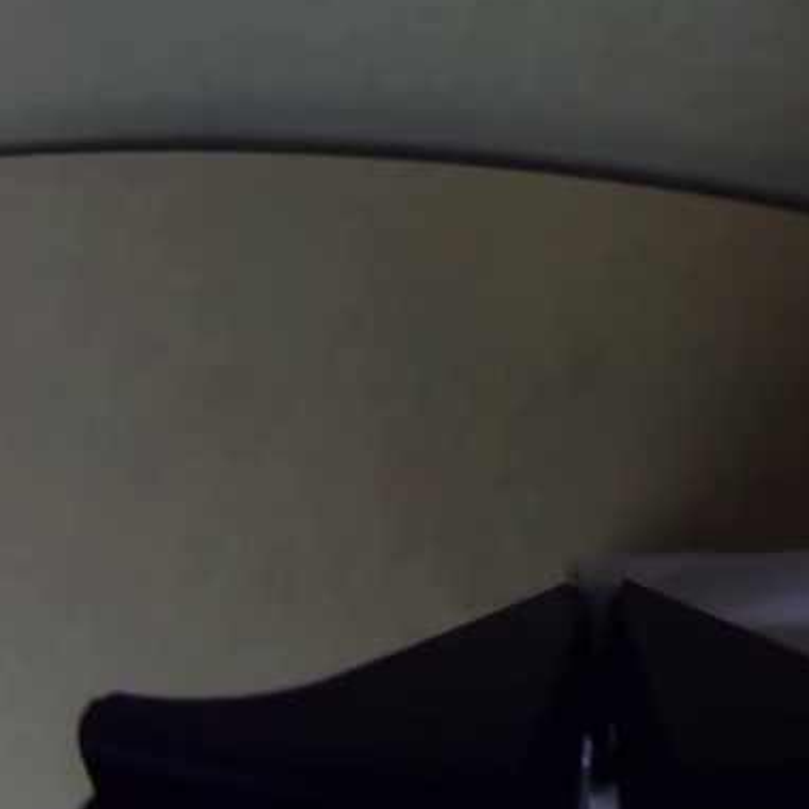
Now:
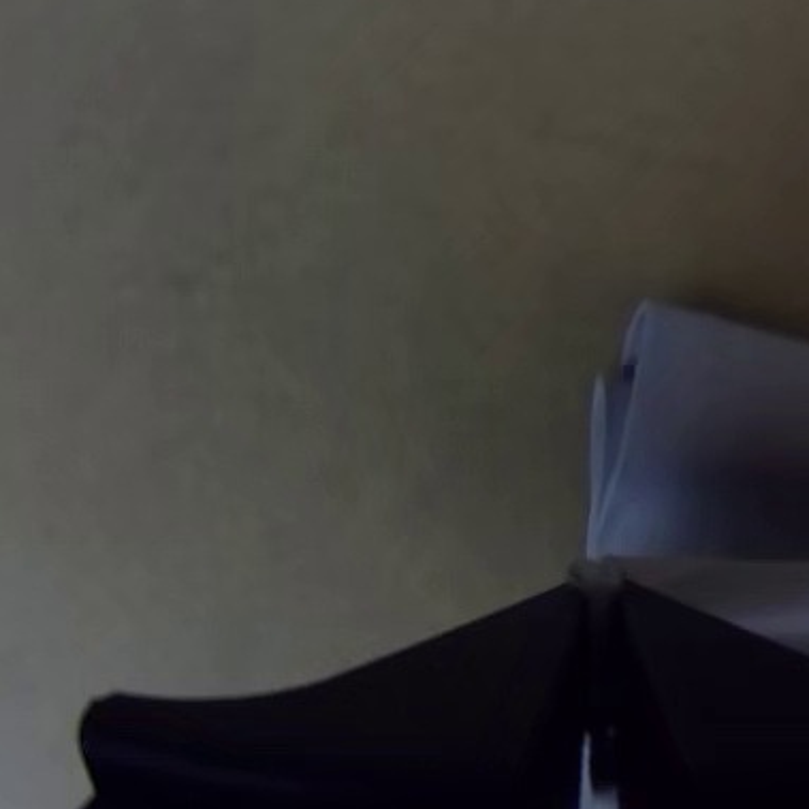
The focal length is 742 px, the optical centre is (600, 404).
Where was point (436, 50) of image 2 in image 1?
[357, 447]
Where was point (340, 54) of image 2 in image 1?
[256, 445]
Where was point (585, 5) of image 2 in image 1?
[522, 373]
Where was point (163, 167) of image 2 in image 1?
[96, 569]
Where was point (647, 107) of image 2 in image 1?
[584, 525]
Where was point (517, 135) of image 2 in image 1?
[444, 570]
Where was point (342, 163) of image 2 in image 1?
[269, 597]
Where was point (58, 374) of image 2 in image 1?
[39, 772]
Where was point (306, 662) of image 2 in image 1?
out of view
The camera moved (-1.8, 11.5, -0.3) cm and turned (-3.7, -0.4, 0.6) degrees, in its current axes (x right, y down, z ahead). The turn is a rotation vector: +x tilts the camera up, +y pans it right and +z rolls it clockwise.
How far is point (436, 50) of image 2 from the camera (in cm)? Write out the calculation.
Match in image 1: (357, 447)
Lens distortion: too large to triangulate
Depth ≈ 21.5 cm
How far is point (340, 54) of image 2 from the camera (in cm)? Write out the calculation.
Match in image 1: (256, 445)
Lens distortion: too large to triangulate
Depth ≈ 21.1 cm
